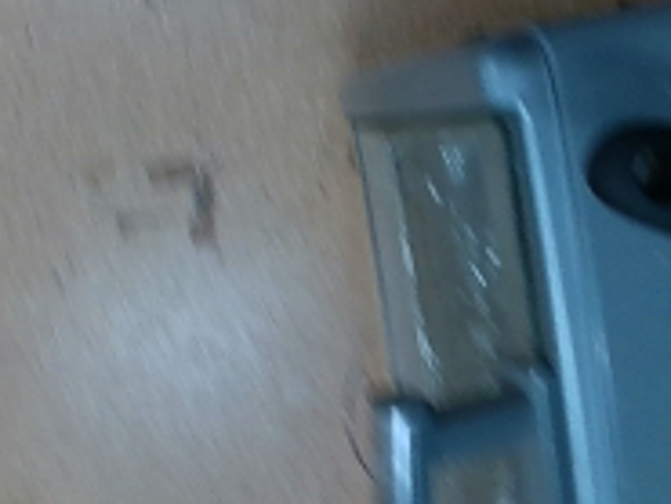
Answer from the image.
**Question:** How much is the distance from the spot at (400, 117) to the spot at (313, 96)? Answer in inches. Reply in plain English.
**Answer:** Just about 6.8 inches.

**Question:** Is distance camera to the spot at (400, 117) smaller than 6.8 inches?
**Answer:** No.

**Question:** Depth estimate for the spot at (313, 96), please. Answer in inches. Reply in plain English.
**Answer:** Roughly 21.0 inches from the viewpoint.

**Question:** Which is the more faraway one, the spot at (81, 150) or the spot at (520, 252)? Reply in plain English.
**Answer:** The spot at (81, 150) is farther.

